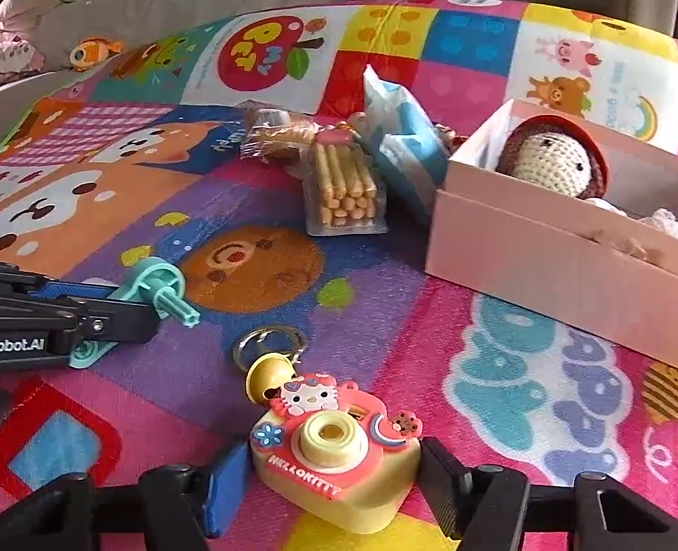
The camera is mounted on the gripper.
When the crocheted doll at (552,159) and the spot at (537,200) are compared by camera distance, the farther is the crocheted doll at (552,159).
Of the spot at (646,287) and the biscuit-stick pack at (341,193), the one farther from the camera is the biscuit-stick pack at (341,193).
The distance between the lens and the open pink box at (596,275) is 0.211 meters.
